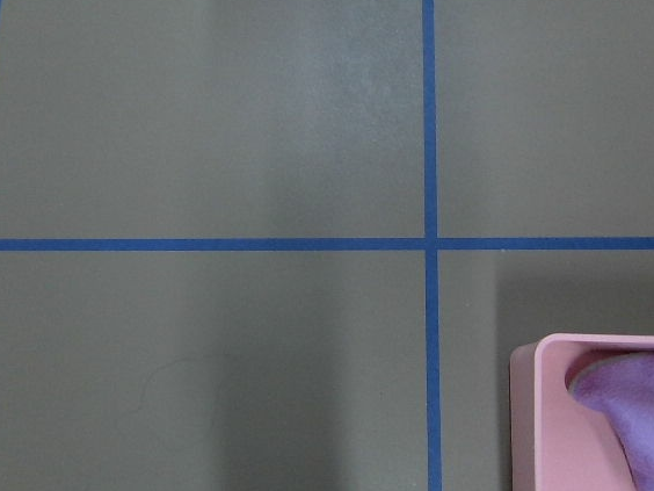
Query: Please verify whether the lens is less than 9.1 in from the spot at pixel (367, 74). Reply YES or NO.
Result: NO
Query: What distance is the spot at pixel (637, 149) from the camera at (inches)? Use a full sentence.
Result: Looking through the camera, the spot at pixel (637, 149) is about 16.8 in away.
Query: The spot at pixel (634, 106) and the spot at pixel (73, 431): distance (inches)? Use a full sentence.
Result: Measured in 3D, the distance from the spot at pixel (634, 106) to the spot at pixel (73, 431) is 20.7 in.
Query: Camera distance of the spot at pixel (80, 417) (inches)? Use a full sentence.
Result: The camera is separated from the spot at pixel (80, 417) by 17.1 in.
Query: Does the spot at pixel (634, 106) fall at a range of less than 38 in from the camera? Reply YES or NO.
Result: YES
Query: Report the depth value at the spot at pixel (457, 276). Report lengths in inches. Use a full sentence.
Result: The photo places the spot at pixel (457, 276) at a depth of 16.7 in.
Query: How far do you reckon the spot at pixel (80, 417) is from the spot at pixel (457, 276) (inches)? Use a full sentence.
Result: The 3D distance between the spot at pixel (80, 417) and the spot at pixel (457, 276) comes to 12.6 in.
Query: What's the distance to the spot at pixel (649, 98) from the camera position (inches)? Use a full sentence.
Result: Seen from the camera, the spot at pixel (649, 98) lies at a depth of 17.0 in.
